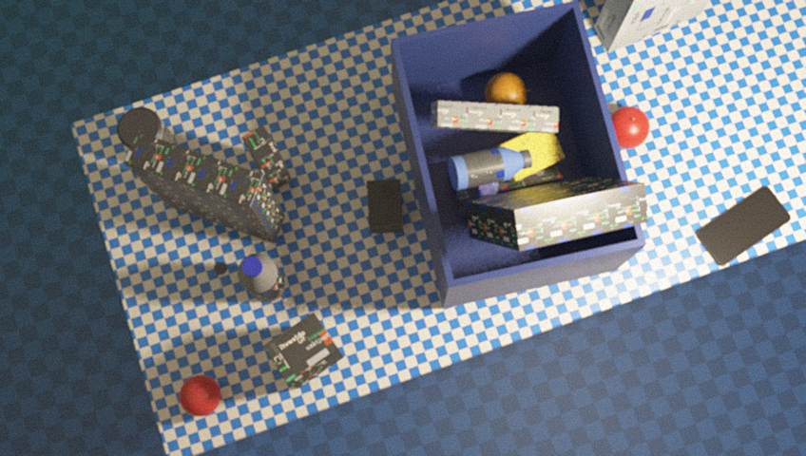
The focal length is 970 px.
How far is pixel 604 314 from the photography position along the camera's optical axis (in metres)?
2.562

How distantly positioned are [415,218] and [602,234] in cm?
31.7

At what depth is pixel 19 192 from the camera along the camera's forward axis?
2.642 m

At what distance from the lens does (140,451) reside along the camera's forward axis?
248.9cm

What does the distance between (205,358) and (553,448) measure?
3.868ft

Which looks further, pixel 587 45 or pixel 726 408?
pixel 726 408

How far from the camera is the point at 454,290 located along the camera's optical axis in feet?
4.767

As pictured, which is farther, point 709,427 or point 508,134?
point 709,427

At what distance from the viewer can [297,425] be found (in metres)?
2.502

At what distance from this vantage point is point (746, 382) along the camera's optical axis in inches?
99.28

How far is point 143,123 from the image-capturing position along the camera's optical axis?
1.591 m

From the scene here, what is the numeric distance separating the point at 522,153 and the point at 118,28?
5.413 ft

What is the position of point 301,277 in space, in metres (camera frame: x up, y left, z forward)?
(-0.085, 0.171, 1.645)

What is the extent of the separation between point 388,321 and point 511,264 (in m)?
0.230

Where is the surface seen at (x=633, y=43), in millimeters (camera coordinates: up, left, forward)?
(331, -412, 1736)

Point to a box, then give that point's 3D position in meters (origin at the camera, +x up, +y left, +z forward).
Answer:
(493, 117), at (0.173, -0.142, 1.518)

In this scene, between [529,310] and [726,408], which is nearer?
[529,310]

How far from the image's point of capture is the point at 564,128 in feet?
5.571
